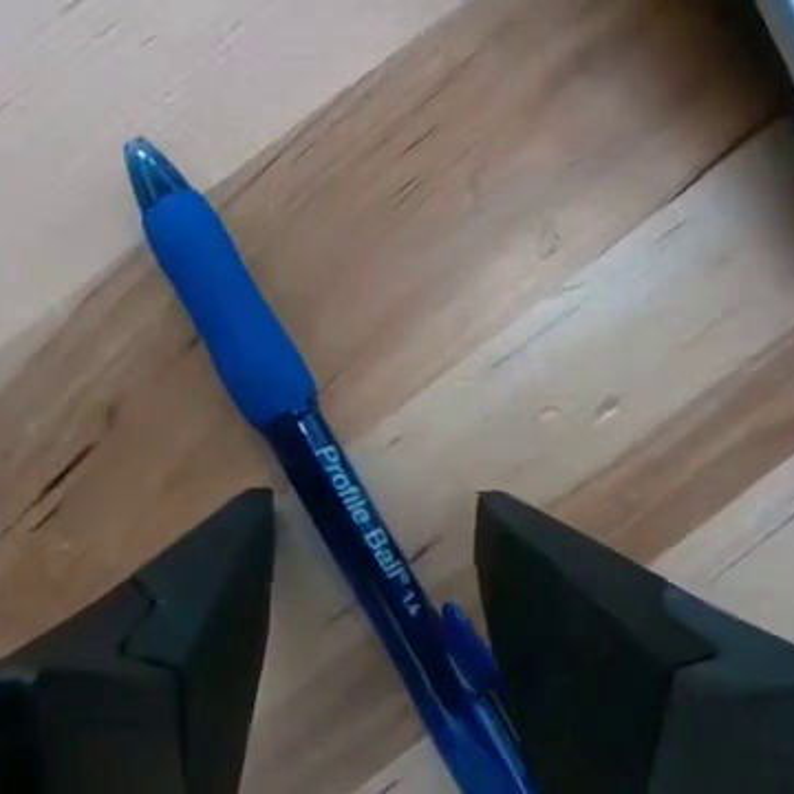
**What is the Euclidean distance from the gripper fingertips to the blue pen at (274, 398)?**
roughly 28 mm

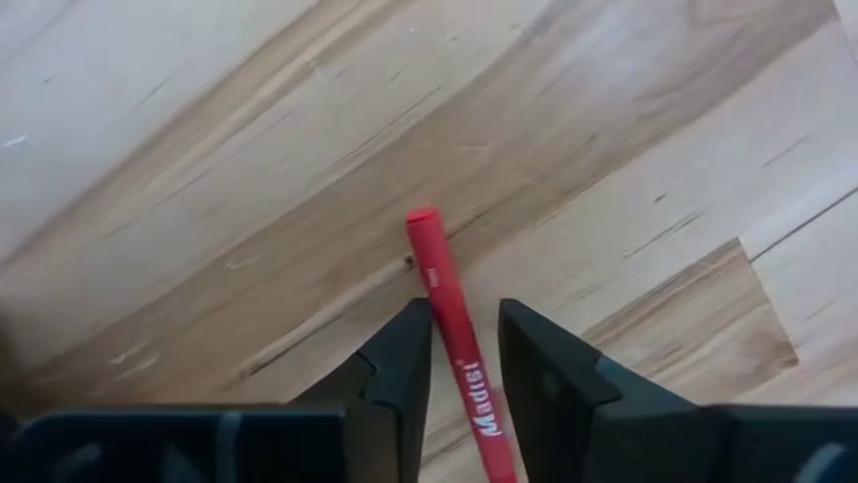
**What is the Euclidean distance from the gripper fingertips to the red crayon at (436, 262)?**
roughly 23 mm

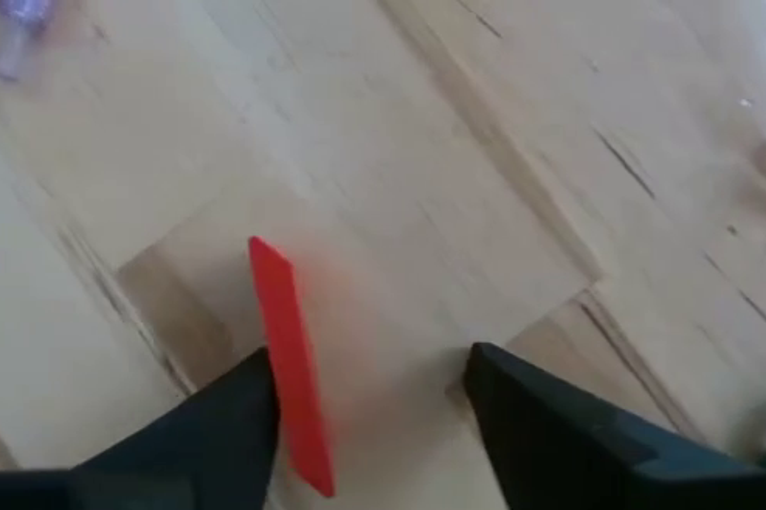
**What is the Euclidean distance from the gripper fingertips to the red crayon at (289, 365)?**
roughly 26 mm

